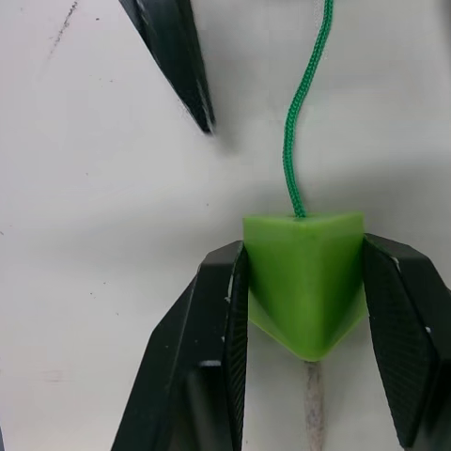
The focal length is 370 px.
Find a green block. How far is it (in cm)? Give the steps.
Pixel: (307, 303)
Endpoints: (303, 218), (308, 360)
Size in the image = √((308 − 303)² + (360 − 218)²) = 142 px
Physical size ≈ 3.3 cm
Distance from the camera = focal length × physical size / size in the image = 370 × 3.3 / 142 = 8.6 cm
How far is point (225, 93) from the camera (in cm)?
11.0
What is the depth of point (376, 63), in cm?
10.8
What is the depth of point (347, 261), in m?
0.09
